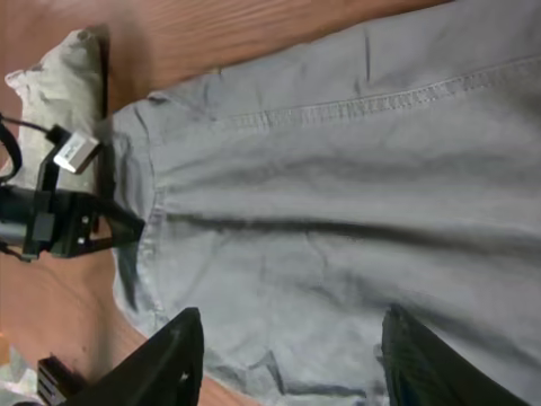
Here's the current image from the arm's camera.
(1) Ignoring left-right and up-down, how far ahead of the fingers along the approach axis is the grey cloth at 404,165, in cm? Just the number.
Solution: 14.5
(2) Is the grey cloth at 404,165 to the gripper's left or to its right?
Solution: right
